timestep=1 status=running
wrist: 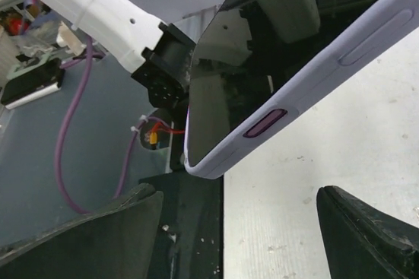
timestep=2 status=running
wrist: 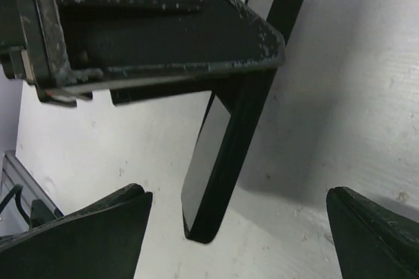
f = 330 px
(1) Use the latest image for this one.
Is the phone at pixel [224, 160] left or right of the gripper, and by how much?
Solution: 0.005 m to the left
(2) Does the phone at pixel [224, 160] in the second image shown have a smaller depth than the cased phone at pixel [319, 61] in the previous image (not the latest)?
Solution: no
